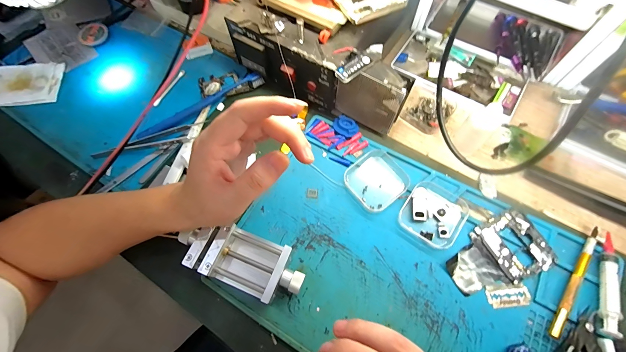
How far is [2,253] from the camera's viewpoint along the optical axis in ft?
0.843

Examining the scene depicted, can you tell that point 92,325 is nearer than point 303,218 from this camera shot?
No

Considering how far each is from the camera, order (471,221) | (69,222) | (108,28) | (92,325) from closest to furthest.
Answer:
(69,222), (471,221), (108,28), (92,325)

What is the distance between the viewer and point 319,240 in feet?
1.041

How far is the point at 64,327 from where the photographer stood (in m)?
0.951

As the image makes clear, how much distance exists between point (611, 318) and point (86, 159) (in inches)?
23.87

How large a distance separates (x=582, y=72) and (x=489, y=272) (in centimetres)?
29.8

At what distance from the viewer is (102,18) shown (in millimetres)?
477

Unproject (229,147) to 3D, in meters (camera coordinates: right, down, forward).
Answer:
(-0.064, -0.022, 0.214)

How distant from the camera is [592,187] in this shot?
32.9cm

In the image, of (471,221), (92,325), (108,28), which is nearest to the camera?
(471,221)

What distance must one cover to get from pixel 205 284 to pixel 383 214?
0.693ft

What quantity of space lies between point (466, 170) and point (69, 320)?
130.4 cm

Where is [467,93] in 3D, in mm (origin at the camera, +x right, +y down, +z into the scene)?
(218, -116, 394)

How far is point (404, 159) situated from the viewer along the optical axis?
1.158 ft

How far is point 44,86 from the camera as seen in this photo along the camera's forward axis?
41.4 cm

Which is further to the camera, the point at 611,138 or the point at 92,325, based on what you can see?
the point at 92,325

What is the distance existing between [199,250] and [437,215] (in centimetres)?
26.2

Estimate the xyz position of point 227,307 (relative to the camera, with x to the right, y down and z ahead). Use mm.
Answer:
(-91, 140, 295)

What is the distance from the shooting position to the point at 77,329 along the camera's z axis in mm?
969

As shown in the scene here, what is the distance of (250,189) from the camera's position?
20.8cm

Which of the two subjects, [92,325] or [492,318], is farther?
[92,325]

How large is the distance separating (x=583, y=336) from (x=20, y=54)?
2.687 ft
